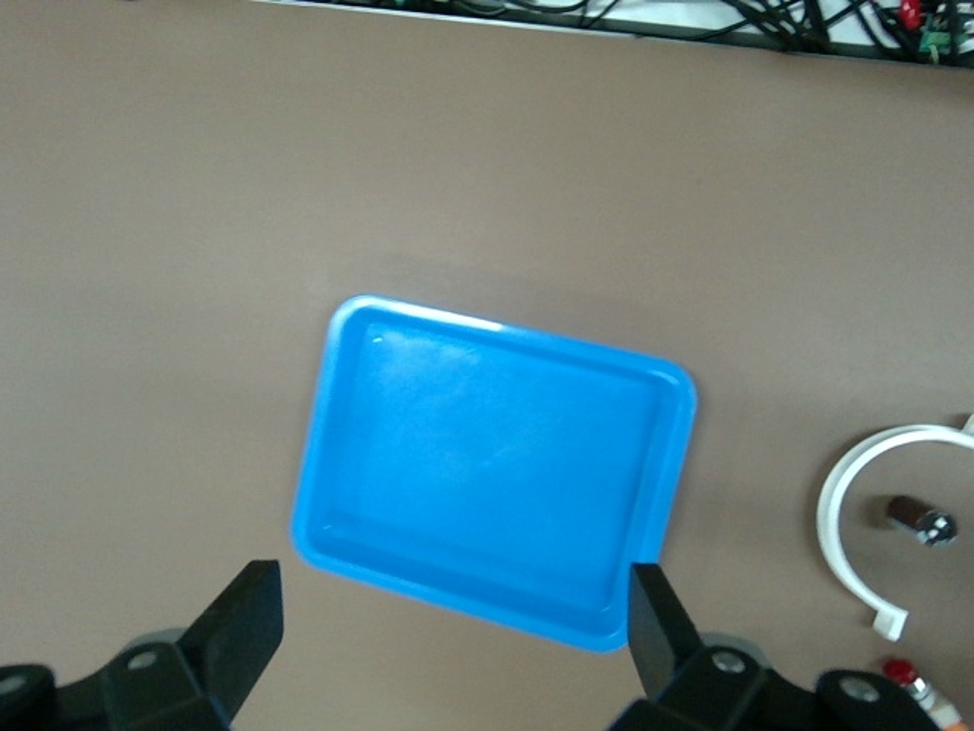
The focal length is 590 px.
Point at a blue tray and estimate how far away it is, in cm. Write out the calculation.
Location: (492, 471)
Endpoints: (309, 434), (668, 514)
Apparent span = √((668 - 309)² + (514 - 434)²) = 368 px
True span ≈ 33.3 cm
Depth = focal length · true span / apparent span = 590 · 33.3 / 368 = 53.4 cm
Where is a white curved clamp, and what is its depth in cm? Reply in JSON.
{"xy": [891, 617], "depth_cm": 48.7}
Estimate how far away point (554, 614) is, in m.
0.535
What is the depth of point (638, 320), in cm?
52.9
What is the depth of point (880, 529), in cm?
50.3
